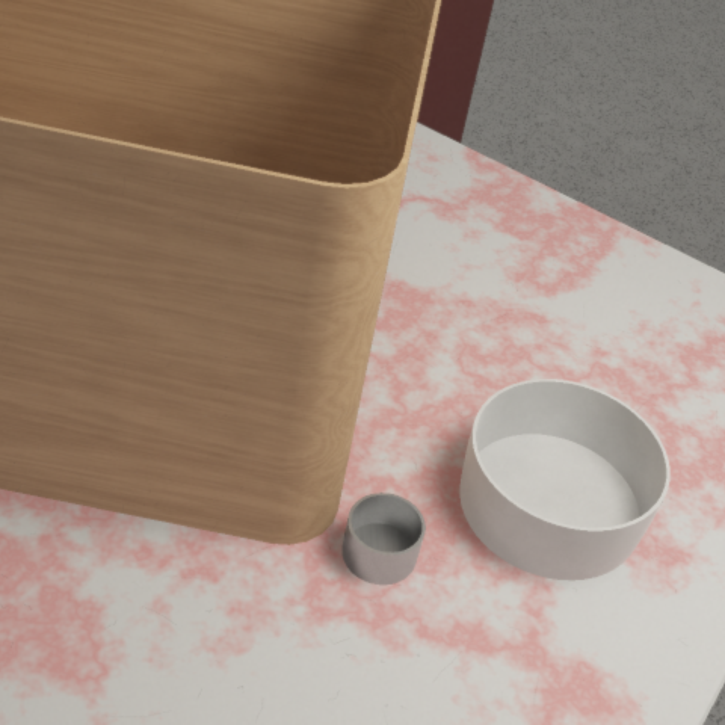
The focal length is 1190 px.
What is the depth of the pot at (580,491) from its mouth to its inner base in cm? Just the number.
5
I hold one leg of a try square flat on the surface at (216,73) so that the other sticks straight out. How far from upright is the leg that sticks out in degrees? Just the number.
90
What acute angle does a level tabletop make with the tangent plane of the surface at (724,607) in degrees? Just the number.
0
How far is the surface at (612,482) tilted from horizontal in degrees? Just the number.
0
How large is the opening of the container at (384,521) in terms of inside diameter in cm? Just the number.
4
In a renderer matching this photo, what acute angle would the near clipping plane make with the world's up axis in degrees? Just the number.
43
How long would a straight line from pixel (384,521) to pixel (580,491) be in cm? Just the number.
13
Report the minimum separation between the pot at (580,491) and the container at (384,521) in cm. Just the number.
4
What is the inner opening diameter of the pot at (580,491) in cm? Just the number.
11
